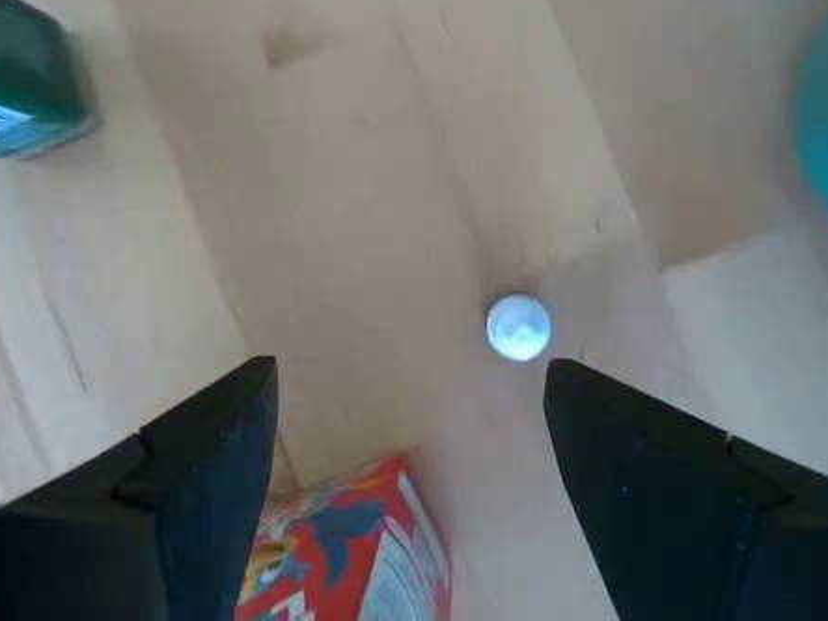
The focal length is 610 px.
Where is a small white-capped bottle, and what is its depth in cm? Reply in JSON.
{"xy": [517, 329], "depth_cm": 16.8}
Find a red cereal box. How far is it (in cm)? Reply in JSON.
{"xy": [347, 538], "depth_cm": 15.5}
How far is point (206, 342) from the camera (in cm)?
22.4
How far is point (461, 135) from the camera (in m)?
0.20
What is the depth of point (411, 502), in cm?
18.8
